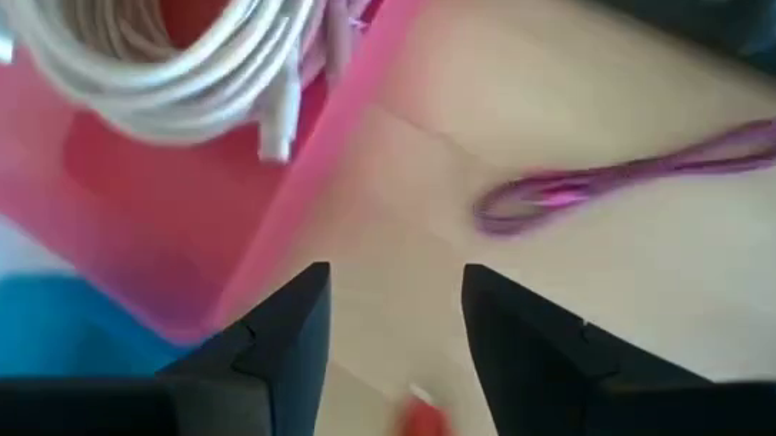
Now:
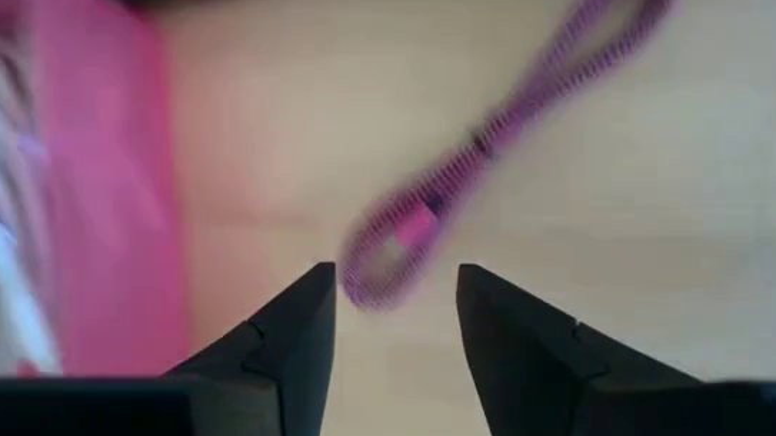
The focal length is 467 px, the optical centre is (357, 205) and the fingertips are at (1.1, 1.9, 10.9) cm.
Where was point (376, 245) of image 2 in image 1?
[514, 197]
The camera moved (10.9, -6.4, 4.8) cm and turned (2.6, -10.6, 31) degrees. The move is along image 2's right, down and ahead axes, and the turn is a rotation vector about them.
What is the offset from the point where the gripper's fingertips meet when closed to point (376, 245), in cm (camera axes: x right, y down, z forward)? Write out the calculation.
In image 1: (514, 197)
Lens distortion: small
With the camera's turn undone = (514, 197) rotated by (-2.6, 10.6, -31) degrees = (589, 108)
Shift in x = 589 - 376 = 213 px
Pixels from centre = 589 - 357 = 232 px
Depth = (focal length · move right - pixels from centre · move ahead) / shift = (467 · 10.9 - 232 · 4.8) / 213 = (5090.3 - 1113.6) / 213 = 3976.7 / 213 = 18.7 cm
Right of the camera = (x - centre x) · depth / focal length = (376 - 357) · 18.7 / 467 = 0.8 cm
Down from the camera = (y - centre y) · depth / focal length = (245 - 205) · 18.7 / 467 = 1.6 cm
From the fingertips = (right, down, depth) - fingertips = (0.8, 1.6, 18.7) - (1.1, 1.9, 10.9) = (-0.3, -0.3, 7.8) cm
If I closed now, would that point be between the fingertips? no
